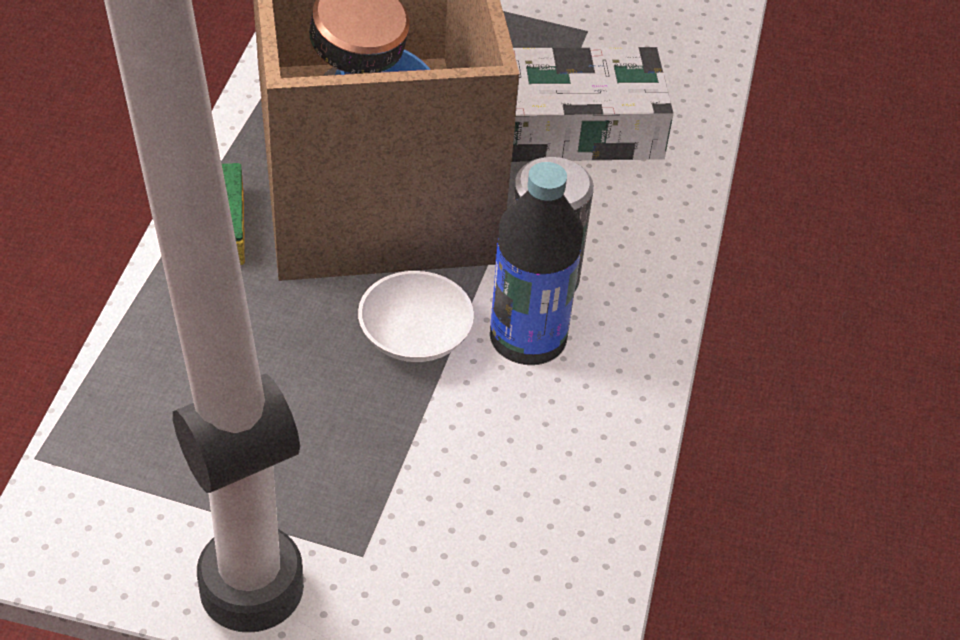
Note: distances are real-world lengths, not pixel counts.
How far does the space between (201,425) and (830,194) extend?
5.788 feet

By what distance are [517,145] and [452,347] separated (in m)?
0.27

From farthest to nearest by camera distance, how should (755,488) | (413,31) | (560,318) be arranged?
(755,488)
(413,31)
(560,318)

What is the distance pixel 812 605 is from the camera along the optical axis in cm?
203.8

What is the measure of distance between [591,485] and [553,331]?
13.7cm

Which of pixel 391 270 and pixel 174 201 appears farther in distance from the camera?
pixel 391 270

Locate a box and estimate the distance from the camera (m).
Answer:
(591, 104), 1.465 m

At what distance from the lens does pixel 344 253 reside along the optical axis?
1362 mm

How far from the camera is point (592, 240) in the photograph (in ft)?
4.70

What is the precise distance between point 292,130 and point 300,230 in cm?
11.4

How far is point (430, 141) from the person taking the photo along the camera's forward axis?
127.9 cm

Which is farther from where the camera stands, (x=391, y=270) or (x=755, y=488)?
(x=755, y=488)

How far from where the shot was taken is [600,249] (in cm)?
142.5

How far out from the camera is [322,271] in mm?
1375

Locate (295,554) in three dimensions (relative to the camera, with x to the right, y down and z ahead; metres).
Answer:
(-0.136, 0.173, 1.150)

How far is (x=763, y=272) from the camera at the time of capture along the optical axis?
243.4cm

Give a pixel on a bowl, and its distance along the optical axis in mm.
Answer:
[415,316], 1352 mm

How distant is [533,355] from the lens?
1319 mm

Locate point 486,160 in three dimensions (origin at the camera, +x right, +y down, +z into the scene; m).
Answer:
(0.005, -0.134, 1.305)
